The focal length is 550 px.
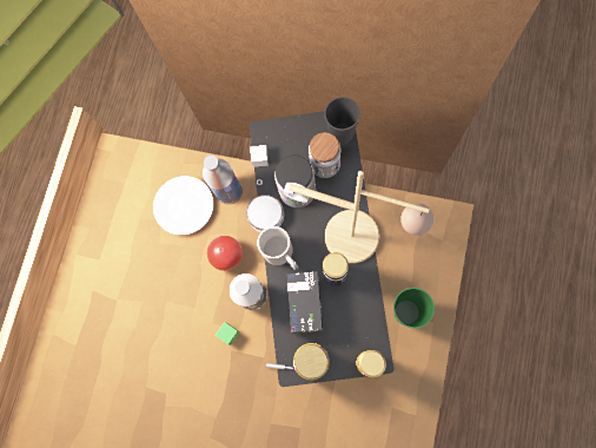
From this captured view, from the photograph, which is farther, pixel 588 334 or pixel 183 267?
pixel 588 334

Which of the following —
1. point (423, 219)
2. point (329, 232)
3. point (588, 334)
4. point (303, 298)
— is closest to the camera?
point (423, 219)

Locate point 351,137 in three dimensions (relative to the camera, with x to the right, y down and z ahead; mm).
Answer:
(126, -203, 1297)

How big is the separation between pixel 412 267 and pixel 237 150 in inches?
44.29

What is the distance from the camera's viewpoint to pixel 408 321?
1207mm

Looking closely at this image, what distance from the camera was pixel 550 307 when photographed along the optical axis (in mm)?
1949

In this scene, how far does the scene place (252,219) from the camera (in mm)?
1253

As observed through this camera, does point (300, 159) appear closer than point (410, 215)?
No

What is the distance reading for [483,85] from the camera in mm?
1432

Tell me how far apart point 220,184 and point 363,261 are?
14.28 inches

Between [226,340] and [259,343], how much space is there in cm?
7.7

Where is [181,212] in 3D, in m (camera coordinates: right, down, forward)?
(-0.275, -0.026, 1.302)

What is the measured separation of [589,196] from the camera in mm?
2036

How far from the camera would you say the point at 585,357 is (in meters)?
1.900

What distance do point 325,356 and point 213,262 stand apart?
325 mm

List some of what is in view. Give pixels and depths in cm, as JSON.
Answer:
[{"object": "ball", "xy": [417, 221], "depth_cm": 93.7}, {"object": "jar", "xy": [297, 175], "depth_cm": 117.1}, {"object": "cup", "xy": [342, 118], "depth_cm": 130.7}]

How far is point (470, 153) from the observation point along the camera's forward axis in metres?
2.105

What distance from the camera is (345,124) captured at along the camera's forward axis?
1327mm
